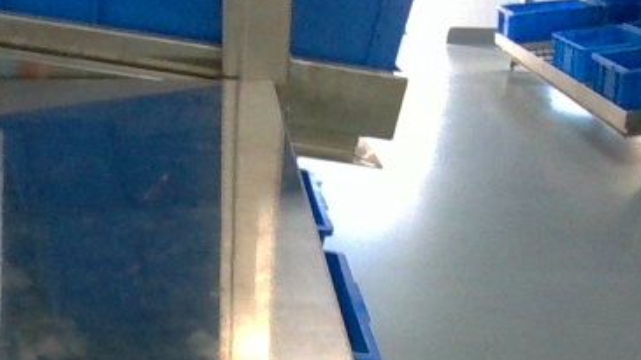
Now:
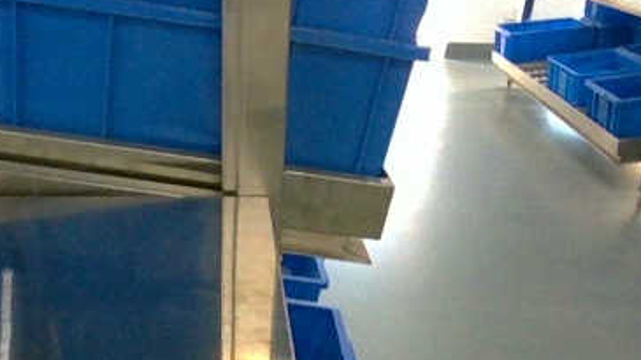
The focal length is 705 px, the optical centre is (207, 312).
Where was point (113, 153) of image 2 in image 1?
[104, 36]
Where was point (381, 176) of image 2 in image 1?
[394, 70]
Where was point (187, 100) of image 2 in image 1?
out of view
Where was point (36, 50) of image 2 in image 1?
out of view
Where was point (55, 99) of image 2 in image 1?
out of view
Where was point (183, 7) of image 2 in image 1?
out of view
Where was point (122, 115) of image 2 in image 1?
out of view
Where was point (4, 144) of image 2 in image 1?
out of view
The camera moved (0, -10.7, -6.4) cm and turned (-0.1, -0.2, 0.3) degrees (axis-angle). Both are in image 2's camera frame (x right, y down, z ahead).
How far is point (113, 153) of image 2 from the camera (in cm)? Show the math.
Match in image 1: (104, 36)
Lens distortion: small
Without the rotation = (104, 36) rotated by (0.1, 0.2, -0.3) degrees = (105, 35)
Shift in y = 35 - 153 = -118 px
Pixels from centre = 35 - 312 = -277 px
Depth = (focal length · move down - pixels from centre · move ahead) / shift = (705 · (-10.7) - (-277) · (-6.4)) / (-118) = (-7543.5 - 1772.8) / (-118) = -9316.3 / (-118) = 79.0 cm
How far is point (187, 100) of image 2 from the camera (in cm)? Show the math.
Match in image 1: out of view, so can't triangulate
Estimated depth ≈ 78.6 cm
